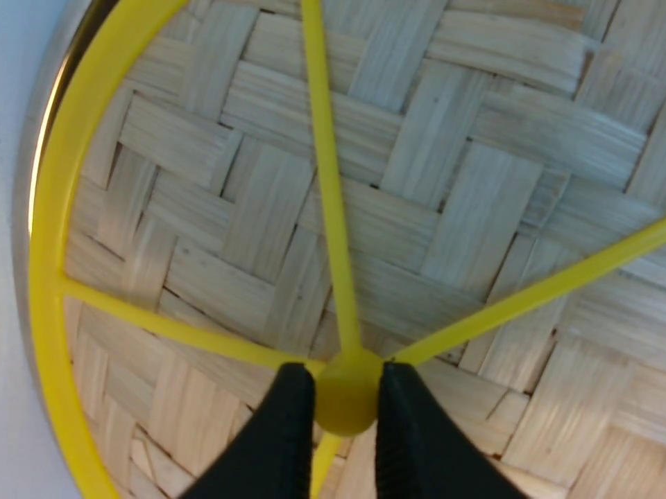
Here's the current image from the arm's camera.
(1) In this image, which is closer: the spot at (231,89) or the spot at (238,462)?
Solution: the spot at (238,462)
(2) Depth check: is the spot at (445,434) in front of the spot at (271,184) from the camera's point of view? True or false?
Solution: true
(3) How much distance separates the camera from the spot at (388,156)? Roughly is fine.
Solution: about 12 cm
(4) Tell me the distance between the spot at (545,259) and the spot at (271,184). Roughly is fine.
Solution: about 5 cm
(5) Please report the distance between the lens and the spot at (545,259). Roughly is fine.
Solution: about 11 cm
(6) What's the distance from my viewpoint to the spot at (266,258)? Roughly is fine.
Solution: about 12 cm
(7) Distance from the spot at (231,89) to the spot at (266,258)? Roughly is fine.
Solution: about 3 cm
